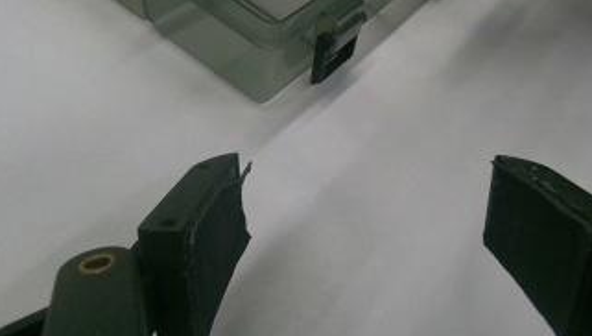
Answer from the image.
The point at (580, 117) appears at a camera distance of 19.9 cm.
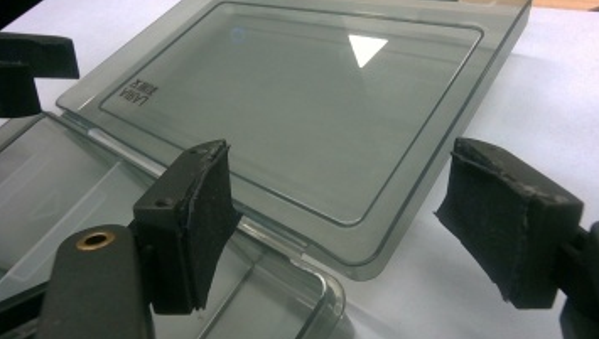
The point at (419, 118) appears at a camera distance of 15.9 cm.
